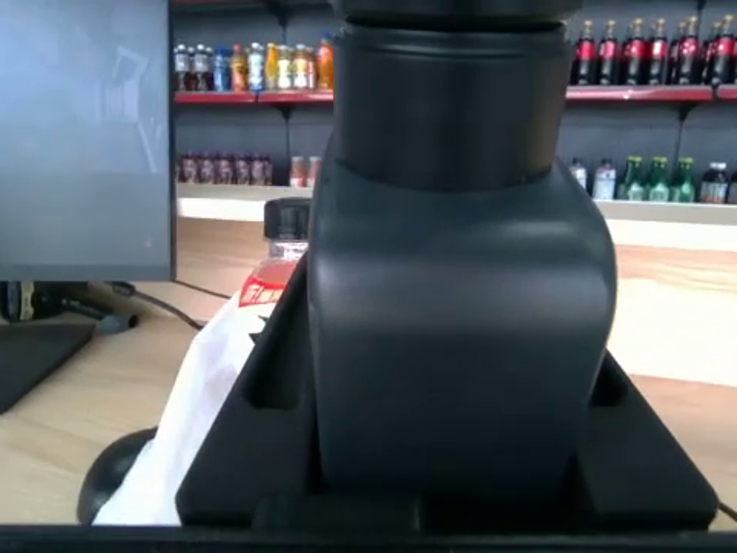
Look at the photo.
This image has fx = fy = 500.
the surface at (188, 194) observed depth: 50.8 centimetres.
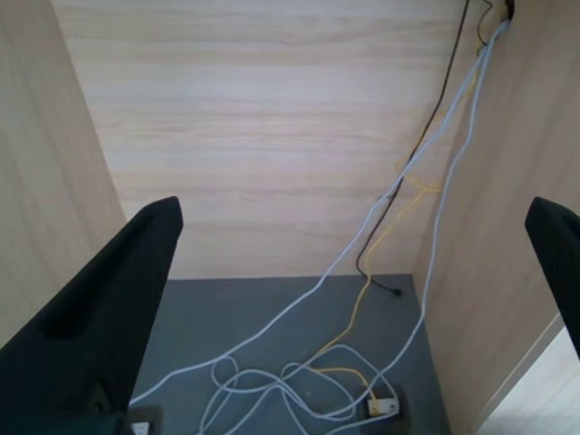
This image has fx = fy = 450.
the surface at (421, 233) observed depth: 117.8 centimetres.
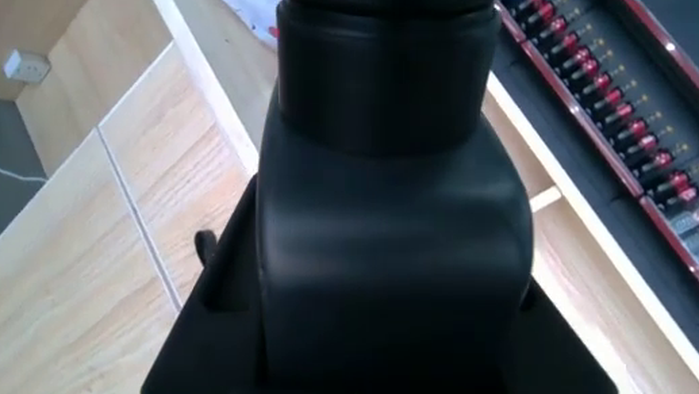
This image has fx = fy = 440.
the surface at (43, 248) observed depth: 44.8 centimetres.
